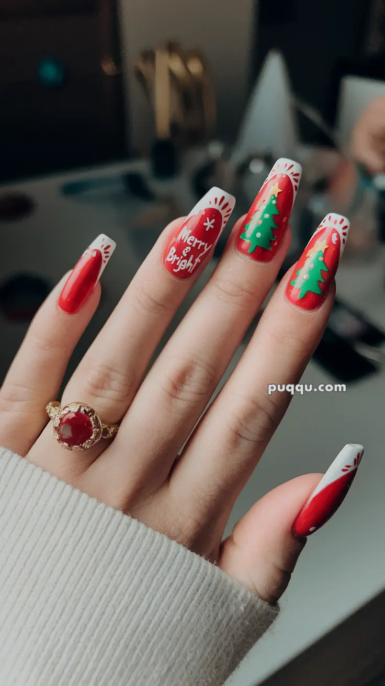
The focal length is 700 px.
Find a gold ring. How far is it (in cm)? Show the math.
Pixel: (78, 425)
Edges: (45, 409), (112, 437)
Apparent span = √((112 - 45)² + (437 - 409)²) = 73 px
Physical span ≈ 1.8 cm
Distance = focal length × physical span / apparent span = 700 × 1.8 / 73 = 17.3 cm
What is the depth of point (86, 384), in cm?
18.1
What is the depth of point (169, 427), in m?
0.178
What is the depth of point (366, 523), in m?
0.221
